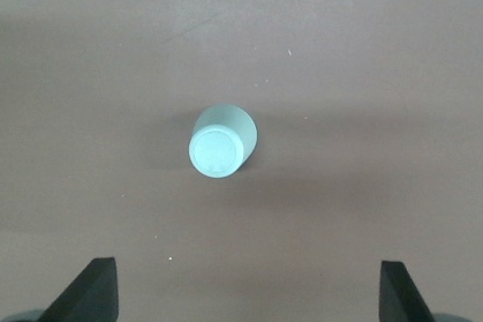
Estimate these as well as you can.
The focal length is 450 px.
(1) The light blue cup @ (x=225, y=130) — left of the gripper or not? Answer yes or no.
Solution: Yes
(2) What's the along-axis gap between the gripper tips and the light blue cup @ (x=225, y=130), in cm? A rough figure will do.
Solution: ~29 centimetres
